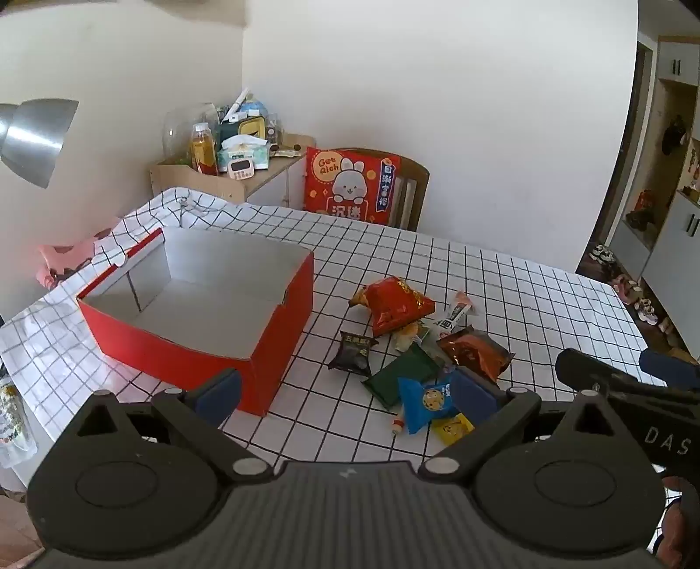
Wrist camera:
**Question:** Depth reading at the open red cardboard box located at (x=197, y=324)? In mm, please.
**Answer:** around 460 millimeters

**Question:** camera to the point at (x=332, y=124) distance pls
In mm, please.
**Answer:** around 1192 millimeters

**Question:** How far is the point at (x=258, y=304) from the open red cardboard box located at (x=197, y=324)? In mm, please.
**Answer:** around 103 millimeters

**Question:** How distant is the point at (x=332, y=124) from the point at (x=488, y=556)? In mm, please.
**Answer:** around 1359 millimeters

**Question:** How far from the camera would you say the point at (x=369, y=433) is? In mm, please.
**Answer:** around 350 millimeters

